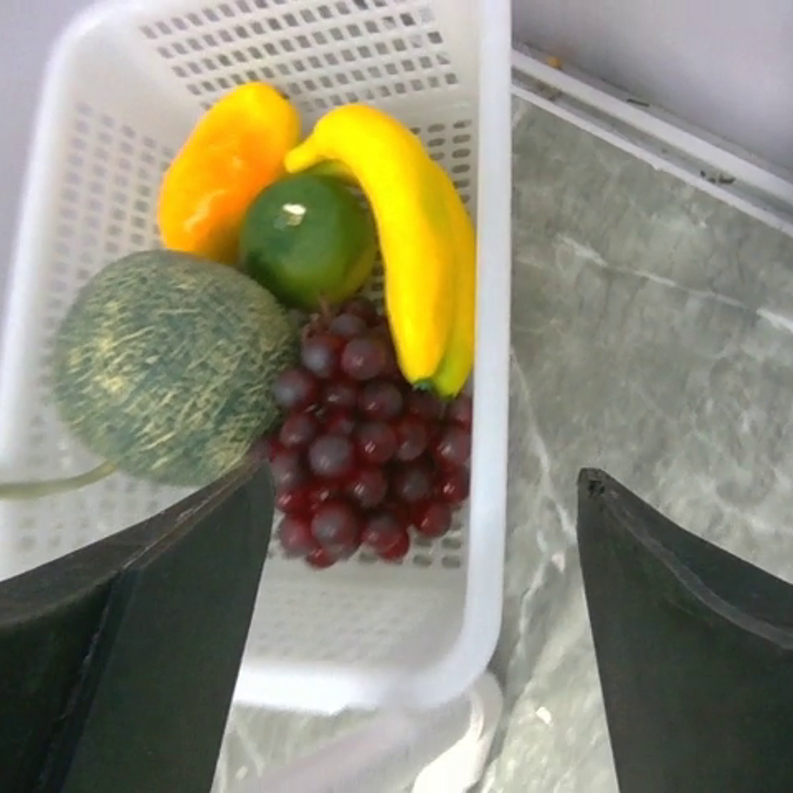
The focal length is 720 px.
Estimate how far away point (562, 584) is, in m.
0.355
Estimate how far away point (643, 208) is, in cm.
37.6
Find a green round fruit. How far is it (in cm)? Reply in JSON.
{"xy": [306, 240], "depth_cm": 36.8}
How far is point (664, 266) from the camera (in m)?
0.367
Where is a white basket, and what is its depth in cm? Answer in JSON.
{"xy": [494, 329], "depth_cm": 27.8}
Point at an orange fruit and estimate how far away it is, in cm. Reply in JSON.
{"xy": [220, 166], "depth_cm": 39.9}
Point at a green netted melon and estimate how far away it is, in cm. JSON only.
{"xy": [166, 364], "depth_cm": 31.5}
